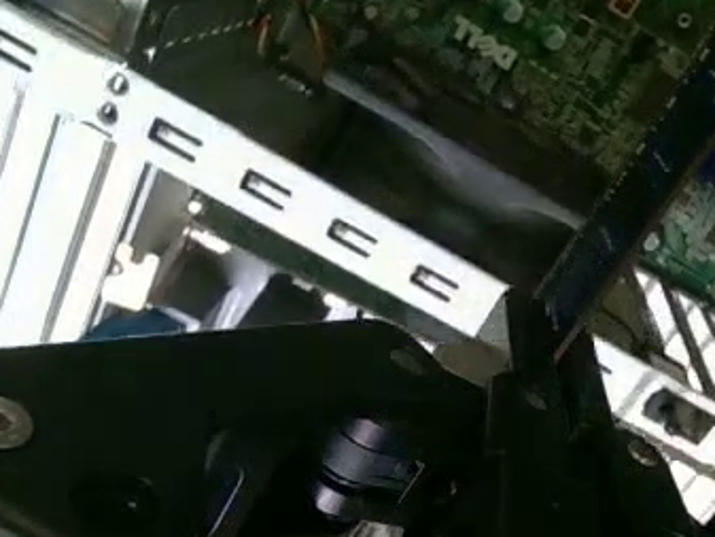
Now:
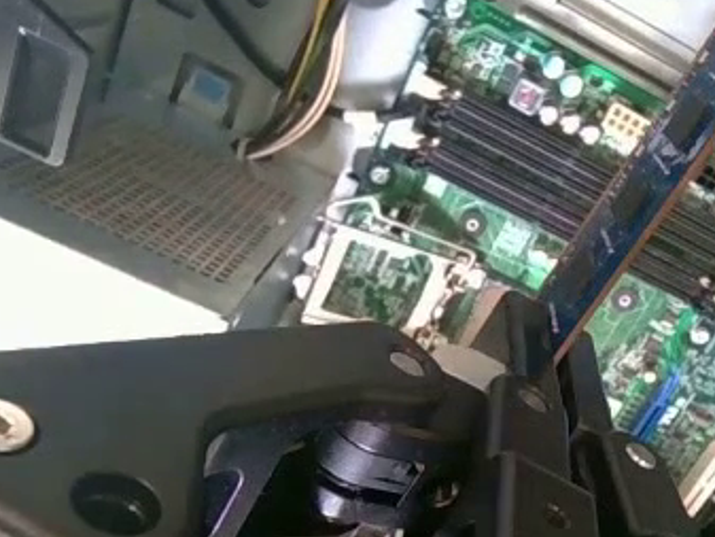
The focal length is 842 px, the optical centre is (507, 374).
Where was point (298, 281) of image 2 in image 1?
out of view
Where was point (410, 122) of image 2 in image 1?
out of view
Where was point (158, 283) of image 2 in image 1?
out of view
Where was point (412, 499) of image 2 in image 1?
moved
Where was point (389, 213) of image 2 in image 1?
out of view
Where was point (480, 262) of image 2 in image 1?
out of view
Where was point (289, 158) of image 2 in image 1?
out of view
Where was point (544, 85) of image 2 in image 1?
out of view
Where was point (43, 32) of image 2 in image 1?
out of view
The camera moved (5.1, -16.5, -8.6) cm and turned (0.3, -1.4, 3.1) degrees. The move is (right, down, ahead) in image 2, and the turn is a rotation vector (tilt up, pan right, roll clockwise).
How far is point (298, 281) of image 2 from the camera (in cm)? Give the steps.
Match in image 1: out of view, so can't triangulate
Depth ≈ 34.1 cm
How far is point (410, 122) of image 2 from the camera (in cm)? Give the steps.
Match in image 1: out of view, so can't triangulate
Depth ≈ 32.8 cm
